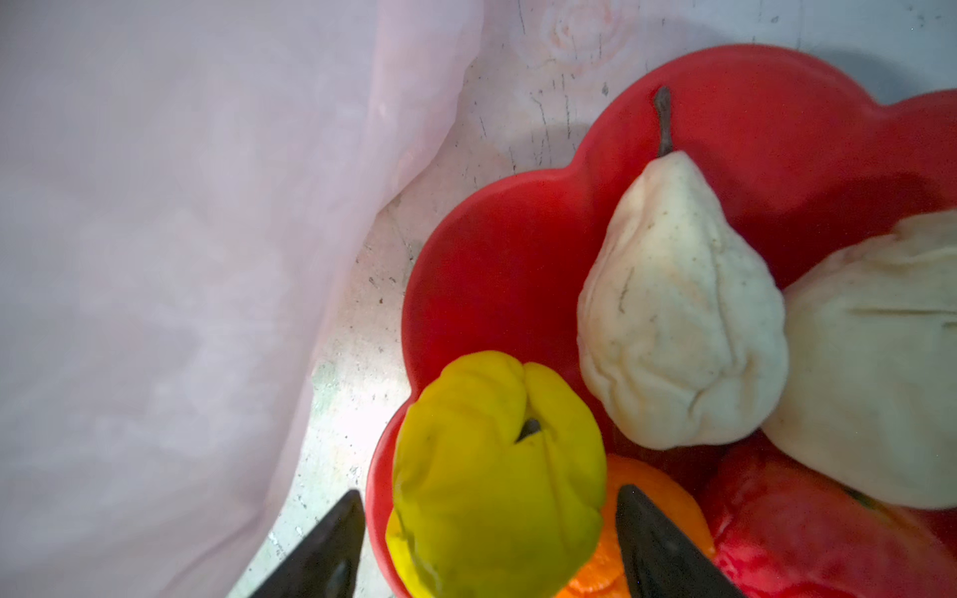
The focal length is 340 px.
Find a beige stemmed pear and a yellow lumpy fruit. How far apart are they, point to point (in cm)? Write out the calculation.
Beige stemmed pear: at (679, 320), depth: about 9.3 cm
Yellow lumpy fruit: at (491, 477), depth: about 8.3 cm
Gap across the image: about 6.4 cm
Depth gap = 9.3 - 8.3 = 1.0 cm
Straight-line distance = sqrt(gap across the image^2 + depth gap^2) = sqrt(6.4^2 + 1.0^2) = 6.5 cm
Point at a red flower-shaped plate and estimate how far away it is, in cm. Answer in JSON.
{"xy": [491, 270], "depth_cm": 12.6}
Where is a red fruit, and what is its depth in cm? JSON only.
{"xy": [808, 527], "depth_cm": 9.6}
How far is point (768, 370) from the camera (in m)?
0.090
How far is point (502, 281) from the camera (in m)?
0.130
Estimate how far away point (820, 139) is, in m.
0.104
